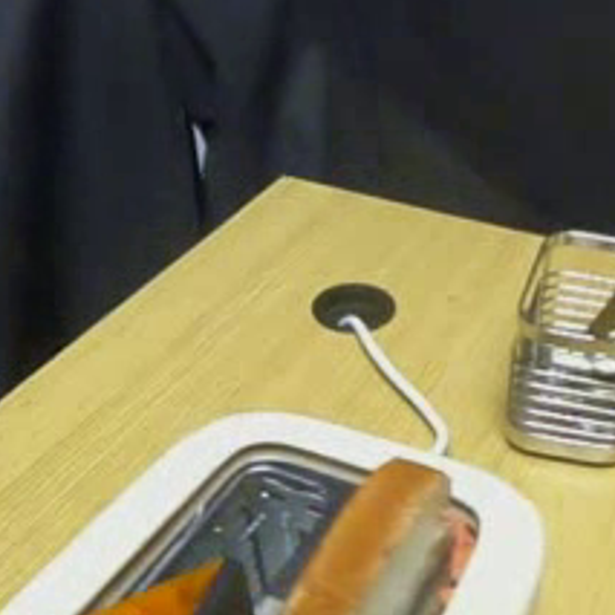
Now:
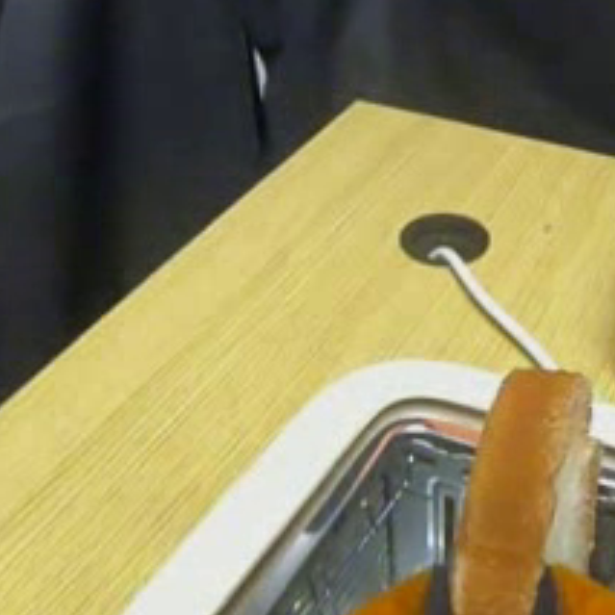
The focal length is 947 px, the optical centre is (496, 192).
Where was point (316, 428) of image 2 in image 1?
[177, 468]
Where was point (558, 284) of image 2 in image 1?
[456, 350]
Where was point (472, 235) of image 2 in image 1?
[379, 303]
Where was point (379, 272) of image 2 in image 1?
[290, 338]
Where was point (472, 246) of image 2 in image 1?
[377, 314]
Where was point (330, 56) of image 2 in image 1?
[267, 131]
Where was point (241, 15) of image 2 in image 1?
[181, 91]
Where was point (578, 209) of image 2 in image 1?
[481, 280]
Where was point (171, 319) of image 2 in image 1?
[96, 375]
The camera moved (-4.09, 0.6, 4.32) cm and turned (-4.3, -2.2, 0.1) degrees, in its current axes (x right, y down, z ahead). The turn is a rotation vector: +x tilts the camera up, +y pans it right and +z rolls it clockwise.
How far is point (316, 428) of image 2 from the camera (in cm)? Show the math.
In image 1: (177, 468)
Lens distortion: too large to triangulate
Depth by eye ~ 23.2 cm
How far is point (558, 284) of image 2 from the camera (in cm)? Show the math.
In image 1: (456, 350)
Lens distortion: too large to triangulate
Depth by eye ~ 55.9 cm
